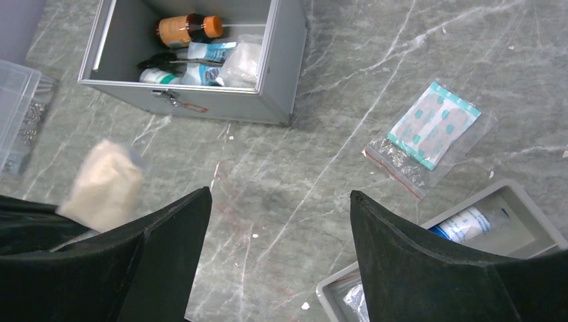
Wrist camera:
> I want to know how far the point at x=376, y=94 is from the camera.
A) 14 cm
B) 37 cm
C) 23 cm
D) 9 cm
B) 37 cm
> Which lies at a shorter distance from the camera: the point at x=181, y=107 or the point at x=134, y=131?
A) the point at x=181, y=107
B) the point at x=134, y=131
A) the point at x=181, y=107
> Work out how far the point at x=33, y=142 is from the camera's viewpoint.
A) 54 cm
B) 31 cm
A) 54 cm
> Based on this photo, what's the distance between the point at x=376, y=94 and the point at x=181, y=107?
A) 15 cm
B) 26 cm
B) 26 cm
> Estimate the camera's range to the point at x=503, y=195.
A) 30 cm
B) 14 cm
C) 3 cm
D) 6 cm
A) 30 cm
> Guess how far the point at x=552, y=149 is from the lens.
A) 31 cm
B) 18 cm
A) 31 cm
